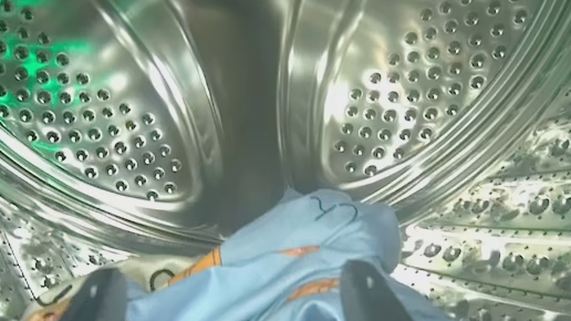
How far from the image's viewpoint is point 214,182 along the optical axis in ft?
1.438

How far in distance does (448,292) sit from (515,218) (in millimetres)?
68

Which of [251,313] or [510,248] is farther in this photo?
[510,248]

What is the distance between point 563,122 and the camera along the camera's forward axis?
382mm

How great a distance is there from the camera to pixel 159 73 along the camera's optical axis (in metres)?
0.399

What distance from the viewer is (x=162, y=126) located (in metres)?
0.422

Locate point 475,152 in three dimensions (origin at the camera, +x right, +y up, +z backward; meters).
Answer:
(0.147, 0.006, -0.431)

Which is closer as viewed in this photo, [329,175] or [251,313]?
[251,313]

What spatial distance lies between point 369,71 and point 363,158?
0.243ft

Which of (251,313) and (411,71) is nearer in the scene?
(251,313)

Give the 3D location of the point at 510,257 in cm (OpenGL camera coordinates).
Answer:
(14.8, -6.4, -36.5)

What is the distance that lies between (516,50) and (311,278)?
274 millimetres

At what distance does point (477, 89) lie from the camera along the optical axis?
1.379ft

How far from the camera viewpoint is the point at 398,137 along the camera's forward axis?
438 millimetres

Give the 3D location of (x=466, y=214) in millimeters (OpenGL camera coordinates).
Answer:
(135, -41, -414)

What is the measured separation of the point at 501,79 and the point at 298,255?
0.867ft

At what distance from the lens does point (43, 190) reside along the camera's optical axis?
1.384 feet

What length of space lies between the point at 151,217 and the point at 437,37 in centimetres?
26.9

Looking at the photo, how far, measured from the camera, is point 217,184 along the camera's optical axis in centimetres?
43.8

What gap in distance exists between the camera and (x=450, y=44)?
16.02 inches

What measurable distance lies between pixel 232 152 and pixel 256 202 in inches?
1.86
